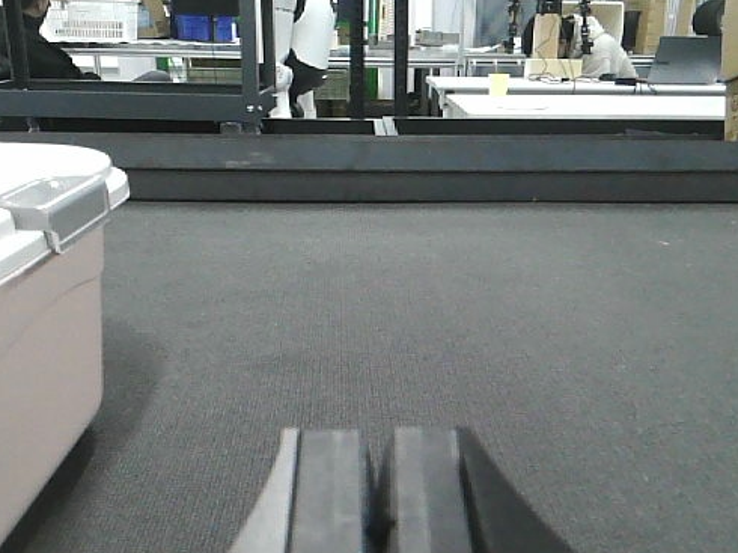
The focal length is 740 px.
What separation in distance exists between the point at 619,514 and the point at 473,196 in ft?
2.093

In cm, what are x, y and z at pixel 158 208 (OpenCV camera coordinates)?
(-26.2, -8.5, 93.2)

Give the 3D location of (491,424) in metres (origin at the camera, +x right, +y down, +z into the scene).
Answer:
(0.072, 0.087, 0.438)

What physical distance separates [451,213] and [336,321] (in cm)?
34.3

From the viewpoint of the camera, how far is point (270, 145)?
3.145 feet

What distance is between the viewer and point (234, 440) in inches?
16.35

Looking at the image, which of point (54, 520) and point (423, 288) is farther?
point (423, 288)

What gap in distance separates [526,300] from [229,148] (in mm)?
492

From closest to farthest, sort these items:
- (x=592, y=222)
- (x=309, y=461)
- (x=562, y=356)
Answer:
(x=309, y=461), (x=562, y=356), (x=592, y=222)

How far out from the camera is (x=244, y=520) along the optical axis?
35.5cm

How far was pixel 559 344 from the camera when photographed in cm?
54.3

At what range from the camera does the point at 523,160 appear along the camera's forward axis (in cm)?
95.6

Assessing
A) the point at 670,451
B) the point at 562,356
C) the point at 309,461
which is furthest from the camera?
the point at 562,356

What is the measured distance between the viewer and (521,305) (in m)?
0.615

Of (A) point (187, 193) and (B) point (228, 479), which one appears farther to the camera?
(A) point (187, 193)

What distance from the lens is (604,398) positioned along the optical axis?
0.467 meters

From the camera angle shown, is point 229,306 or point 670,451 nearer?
point 670,451

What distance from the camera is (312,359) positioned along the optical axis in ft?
1.694

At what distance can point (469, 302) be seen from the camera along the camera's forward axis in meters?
0.620

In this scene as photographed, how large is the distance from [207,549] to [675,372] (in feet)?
1.075

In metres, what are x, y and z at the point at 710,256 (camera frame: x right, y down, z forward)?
(0.335, -0.019, 0.738)

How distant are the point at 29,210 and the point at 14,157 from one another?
13.6 centimetres

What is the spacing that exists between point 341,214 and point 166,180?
0.822 feet
